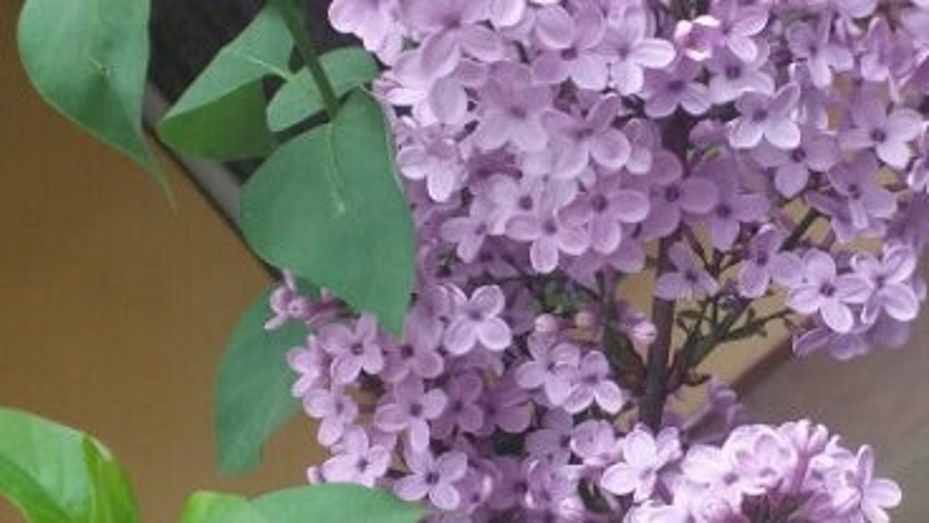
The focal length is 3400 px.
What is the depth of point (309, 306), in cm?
69.8
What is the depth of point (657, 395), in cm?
73.4
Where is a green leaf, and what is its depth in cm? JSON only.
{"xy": [339, 213], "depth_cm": 65.9}
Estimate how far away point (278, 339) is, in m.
0.73
